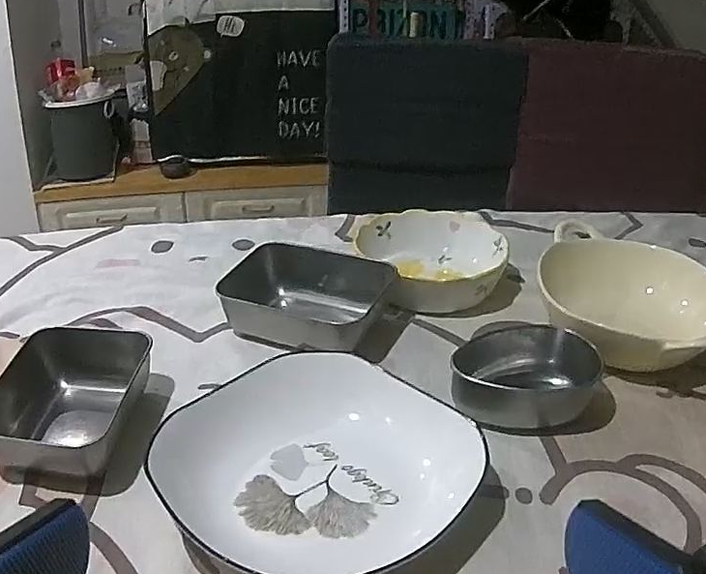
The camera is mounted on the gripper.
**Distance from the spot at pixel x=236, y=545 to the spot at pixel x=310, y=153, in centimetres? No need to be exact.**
Around 206 centimetres, point to point.

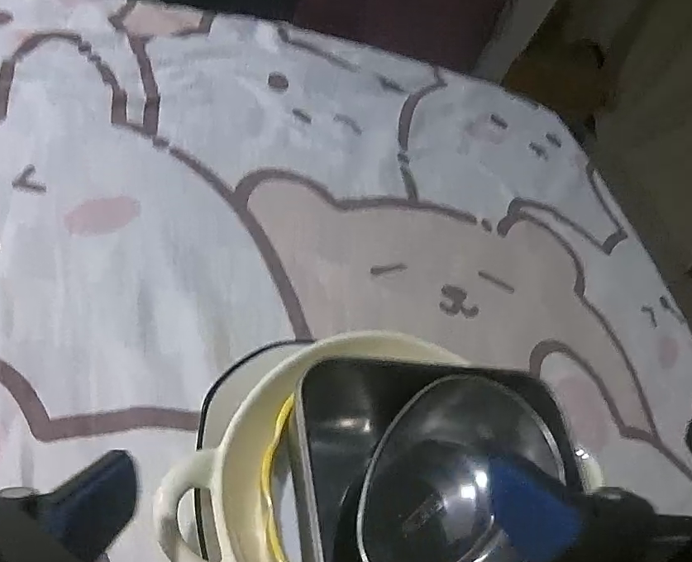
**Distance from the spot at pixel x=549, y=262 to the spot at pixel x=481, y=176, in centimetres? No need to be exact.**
Around 11 centimetres, point to point.

